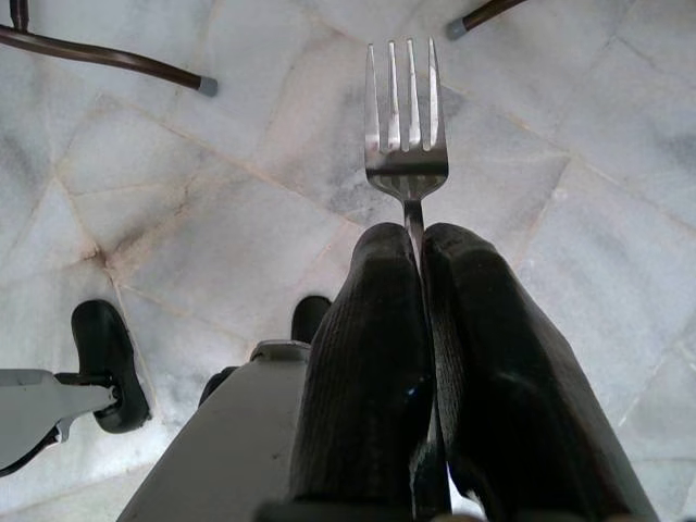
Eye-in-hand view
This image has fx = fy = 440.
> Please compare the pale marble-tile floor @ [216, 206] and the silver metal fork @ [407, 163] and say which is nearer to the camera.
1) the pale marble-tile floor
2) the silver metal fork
2
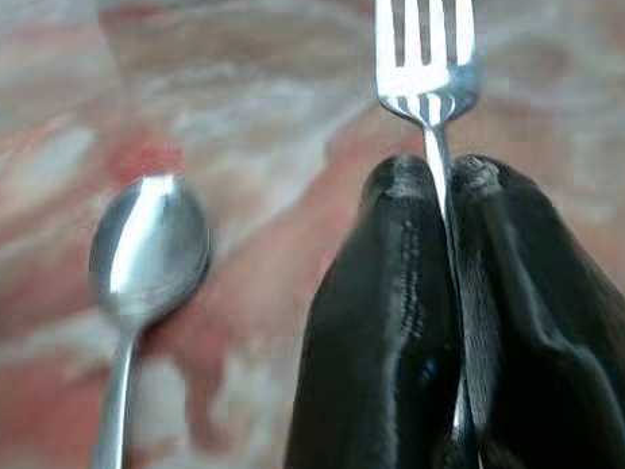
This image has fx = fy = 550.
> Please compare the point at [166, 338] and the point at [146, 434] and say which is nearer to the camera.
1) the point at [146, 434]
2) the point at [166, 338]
1
